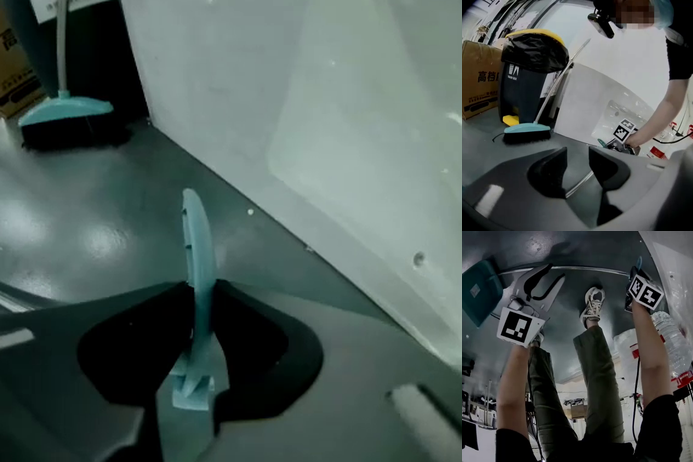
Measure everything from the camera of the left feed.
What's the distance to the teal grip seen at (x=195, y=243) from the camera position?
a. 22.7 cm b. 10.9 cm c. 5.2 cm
b. 10.9 cm
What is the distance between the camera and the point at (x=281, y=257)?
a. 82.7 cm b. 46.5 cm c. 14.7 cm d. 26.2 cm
d. 26.2 cm
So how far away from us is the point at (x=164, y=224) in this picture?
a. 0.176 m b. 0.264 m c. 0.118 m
b. 0.264 m
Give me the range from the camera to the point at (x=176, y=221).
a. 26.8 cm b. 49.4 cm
a. 26.8 cm
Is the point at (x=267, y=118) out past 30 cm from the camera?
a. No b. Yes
a. No
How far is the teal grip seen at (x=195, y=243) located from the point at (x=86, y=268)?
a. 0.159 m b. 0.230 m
b. 0.230 m
